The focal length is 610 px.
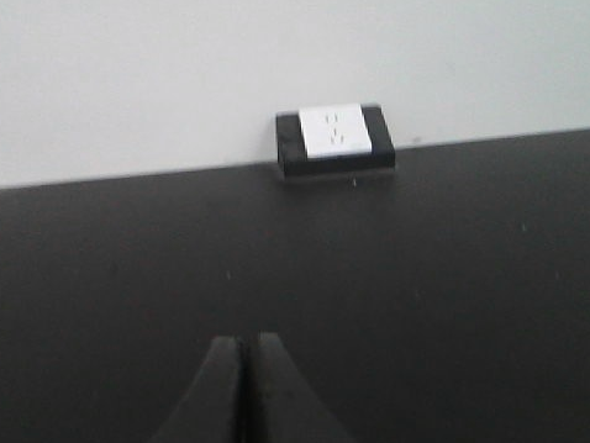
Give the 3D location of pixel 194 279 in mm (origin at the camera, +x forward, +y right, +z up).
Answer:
(558, -93, -54)

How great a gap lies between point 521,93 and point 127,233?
1.923 ft

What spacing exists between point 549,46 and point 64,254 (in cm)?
69.5

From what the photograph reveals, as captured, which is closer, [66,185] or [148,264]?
[148,264]

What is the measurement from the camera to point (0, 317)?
0.51 m

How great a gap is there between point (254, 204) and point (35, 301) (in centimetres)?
28.2

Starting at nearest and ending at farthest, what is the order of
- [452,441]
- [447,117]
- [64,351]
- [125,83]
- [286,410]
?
[286,410], [452,441], [64,351], [125,83], [447,117]

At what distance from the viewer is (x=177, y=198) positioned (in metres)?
0.76

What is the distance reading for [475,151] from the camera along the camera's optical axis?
862 millimetres

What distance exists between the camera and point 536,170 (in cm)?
77.1

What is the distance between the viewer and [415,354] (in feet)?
1.43

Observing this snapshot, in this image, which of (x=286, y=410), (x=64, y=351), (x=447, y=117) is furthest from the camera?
(x=447, y=117)

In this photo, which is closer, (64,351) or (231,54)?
(64,351)

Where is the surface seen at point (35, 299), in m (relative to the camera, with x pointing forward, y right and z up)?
(0.539, -0.236, -0.071)

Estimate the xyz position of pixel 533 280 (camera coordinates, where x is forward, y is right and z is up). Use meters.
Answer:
(0.524, 0.195, -0.049)

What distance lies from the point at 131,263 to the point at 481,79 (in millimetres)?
561

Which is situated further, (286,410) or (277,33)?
(277,33)

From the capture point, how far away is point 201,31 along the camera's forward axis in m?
0.80

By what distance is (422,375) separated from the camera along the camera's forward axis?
16.36 inches

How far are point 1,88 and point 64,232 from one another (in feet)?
0.83

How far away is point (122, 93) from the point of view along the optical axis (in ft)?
2.67

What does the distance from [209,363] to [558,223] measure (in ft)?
1.92

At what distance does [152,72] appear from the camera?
2.656 ft
